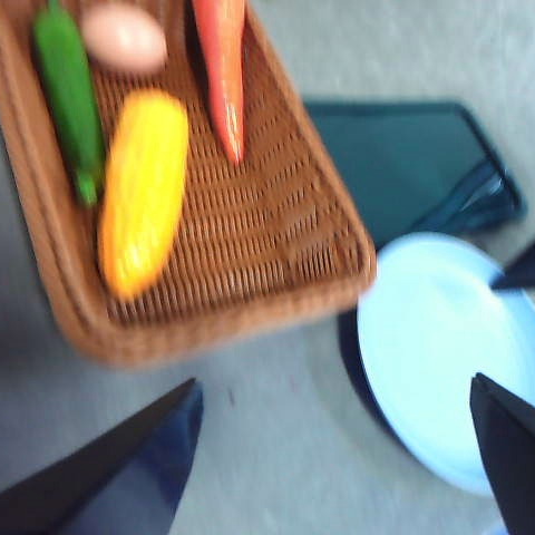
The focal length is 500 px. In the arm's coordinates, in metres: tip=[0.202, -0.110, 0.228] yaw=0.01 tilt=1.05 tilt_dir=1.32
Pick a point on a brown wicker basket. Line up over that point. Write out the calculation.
Brown wicker basket: pixel (275, 256)
Going straight down, the gripper lands at: (187, 532)
Gap right in the image ≈ 0.030 m
Gap up in the image ≈ 0.184 m
Image right, in the arm's axes = (cos(yaw), sin(yaw)) = (cos(0.01), sin(0.01)) = (1.000, 0.010)
Image up, in the arm's axes = (-sin(yaw), cos(yaw)) = (-0.010, 1.000)
Move = gap right · image right + gap up · image up = 0.030 · (1.000, 0.010) + 0.184 · (-0.010, 1.000) = (0.028, 0.184) m
New position = tip + move = (0.202, -0.110) + (0.028, 0.184) = (0.230, 0.074) m
Distance to move = √(0.028² + 0.184²) = 0.186 m
Lined up to begin with (within 0.02 m)? 0.186 ≥ 0.02, so no
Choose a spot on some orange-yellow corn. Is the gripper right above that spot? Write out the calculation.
Orange-yellow corn: pixel (142, 190)
Going straight down, the gripper lands at: (187, 532)
Gap right in the image ≈ -0.068 m
Gap up in the image ≈ 0.168 m
Image right, in the arm's axes = (cos(yaw), sin(yaw)) = (cos(0.01), sin(0.01)) = (1.000, 0.010)
Image up, in the arm's axes = (-sin(yaw), cos(yaw)) = (-0.010, 1.000)
Move = gap right · image right + gap up · image up = -0.068 · (1.000, 0.010) + 0.168 · (-0.010, 1.000) = (-0.070, 0.167) m
New position = tip + move = (0.202, -0.110) + (-0.070, 0.167) = (0.132, 0.057) m
Distance to move = √((-0.070)² + 0.167²) = 0.181 m
Lined up (within 0.02 m)? 0.181 ≥ 0.02, so no
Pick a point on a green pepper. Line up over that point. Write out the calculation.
Green pepper: pixel (68, 94)
Going straight down, the gripper lands at: (187, 532)
Gap right in the image ≈ -0.129 m
Gap up in the image ≈ 0.240 m
Image right, in the arm's axes = (cos(yaw), sin(yaw)) = (cos(0.01), sin(0.01)) = (1.000, 0.010)
Image up, in the arm's axes = (-sin(yaw), cos(yaw)) = (-0.010, 1.000)
Move = gap right · image right + gap up · image up = -0.129 · (1.000, 0.010) + 0.240 · (-0.010, 1.000) = (-0.131, 0.239) m
New position = tip + move = (0.202, -0.110) + (-0.131, 0.239) = (0.071, 0.129) m
Distance to move = √((-0.131)² + 0.239²) = 0.273 m
Lined up to begin with (within 0.02 m)? 0.273 ≥ 0.02, so no
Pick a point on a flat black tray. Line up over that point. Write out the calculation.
Flat black tray: pixel (408, 162)
Going straight down, the gripper lands at: (187, 532)
Gap right in the image ≈ 0.160 m
Gap up in the image ≈ 0.347 m
Image right, in the arm's axes = (cos(yaw), sin(yaw)) = (cos(0.01), sin(0.01)) = (1.000, 0.010)
Image up, in the arm's axes = (-sin(yaw), cos(yaw)) = (-0.010, 1.000)
Move = gap right · image right + gap up · image up = 0.160 · (1.000, 0.010) + 0.347 · (-0.010, 1.000) = (0.157, 0.349) m
New position = tip + move = (0.202, -0.110) + (0.157, 0.349) = (0.359, 0.239) m
Distance to move = √(0.157² + 0.349²) = 0.383 m
Lined up to begin with (within 0.02 m)? 0.383 ≥ 0.02, so no
